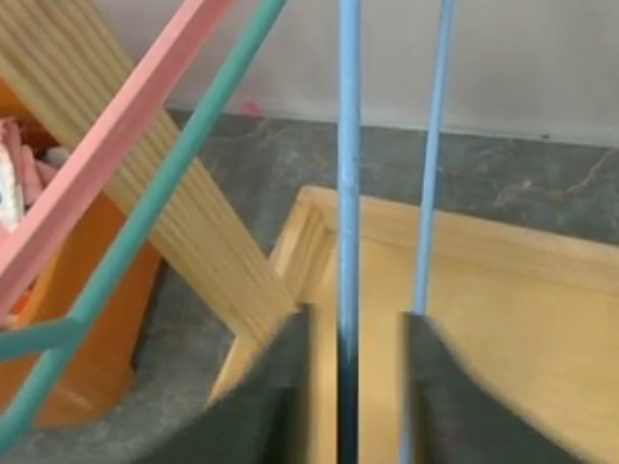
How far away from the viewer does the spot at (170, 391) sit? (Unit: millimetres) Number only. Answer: 632
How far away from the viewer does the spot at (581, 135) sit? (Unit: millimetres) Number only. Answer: 639
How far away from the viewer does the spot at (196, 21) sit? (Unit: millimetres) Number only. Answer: 281
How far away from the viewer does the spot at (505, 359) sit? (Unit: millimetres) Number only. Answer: 565
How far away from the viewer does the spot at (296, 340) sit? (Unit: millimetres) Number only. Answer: 128
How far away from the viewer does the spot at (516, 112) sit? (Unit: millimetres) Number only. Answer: 649
